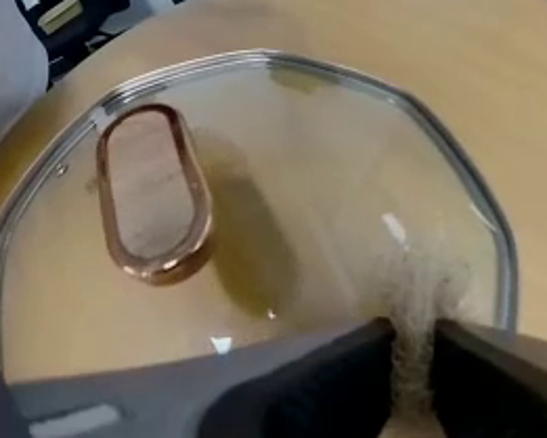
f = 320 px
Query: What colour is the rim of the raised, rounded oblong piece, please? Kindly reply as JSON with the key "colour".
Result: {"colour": "copper"}
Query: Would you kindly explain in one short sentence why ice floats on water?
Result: Ice floats because it is less dense than liquid water.
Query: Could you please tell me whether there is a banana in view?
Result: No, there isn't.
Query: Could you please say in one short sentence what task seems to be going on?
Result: The gripper seems to be reaching to handle a glass lid on a table.
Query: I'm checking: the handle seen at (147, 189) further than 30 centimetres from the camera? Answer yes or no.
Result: No.
